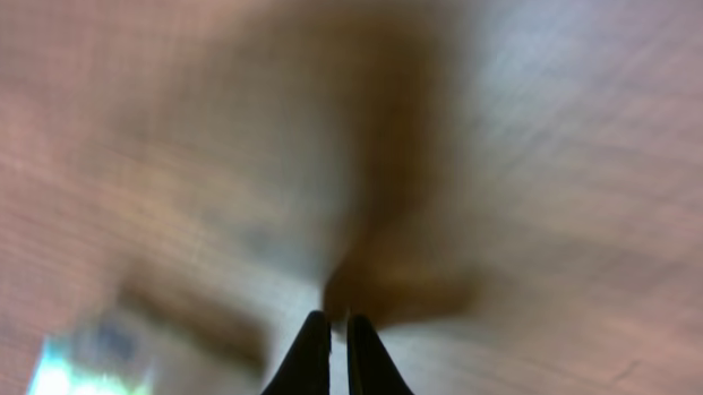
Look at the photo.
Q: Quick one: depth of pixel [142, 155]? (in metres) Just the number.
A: 0.095
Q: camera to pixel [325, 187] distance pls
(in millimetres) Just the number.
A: 90
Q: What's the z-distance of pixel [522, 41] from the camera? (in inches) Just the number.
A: 3.0
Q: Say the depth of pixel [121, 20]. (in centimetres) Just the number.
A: 8.6
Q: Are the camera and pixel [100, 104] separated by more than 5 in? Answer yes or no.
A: no
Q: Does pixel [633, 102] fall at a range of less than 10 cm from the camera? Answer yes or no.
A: yes
